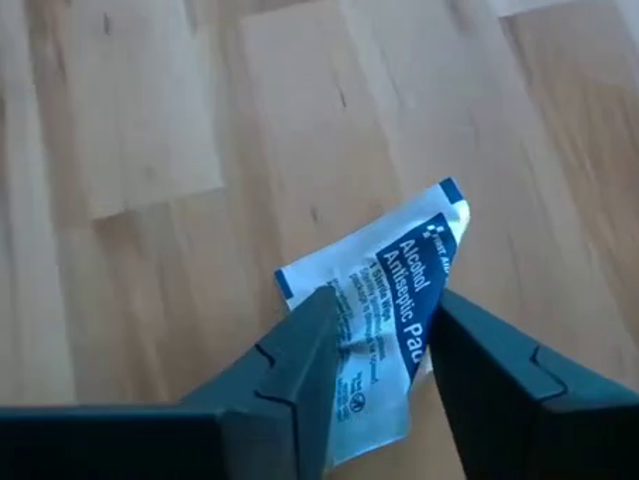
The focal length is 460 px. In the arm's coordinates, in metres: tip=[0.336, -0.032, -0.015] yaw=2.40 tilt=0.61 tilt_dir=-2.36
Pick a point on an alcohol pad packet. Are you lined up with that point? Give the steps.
Alcohol pad packet: pixel (377, 300)
Where the gripper would land if it went straight down: (389, 304)
Error right in the image ≈ -0.005 m
Error up in the image ≈ 0.000 m
Image right, in the arm's axes = (cos(yaw), sin(yaw)) = (cos(2.40), sin(2.40)) = (-0.737, 0.675)
Image up, in the arm's axes = (-sin(yaw), cos(yaw)) = (-0.675, -0.737)
Move = error right · image right + error up · image up = -0.005 · (-0.737, 0.675) + 0.000 · (-0.675, -0.737) = (0.004, -0.003) m
New position = tip + move = (0.336, -0.032) + (0.004, -0.003) = (0.340, -0.035) m
Length of the move = √(0.004² + (-0.003)²) = 0.005 m
Lined up (within 0.02 m)? 0.005 < 0.02, so yes
